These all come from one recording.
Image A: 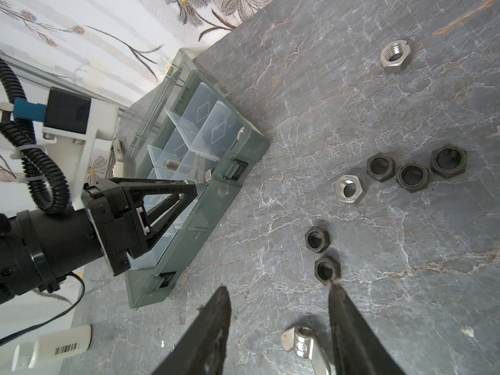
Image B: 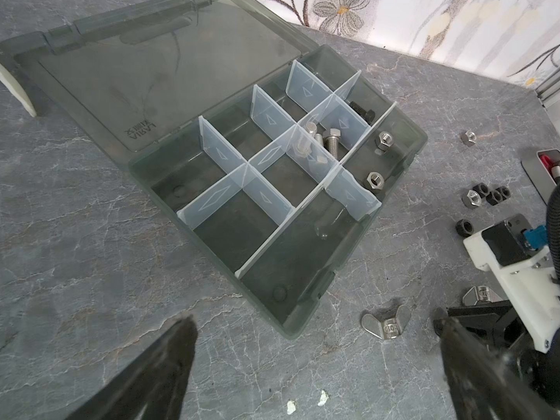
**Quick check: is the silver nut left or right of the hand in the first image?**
Right.

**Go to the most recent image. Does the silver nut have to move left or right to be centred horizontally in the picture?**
Left.

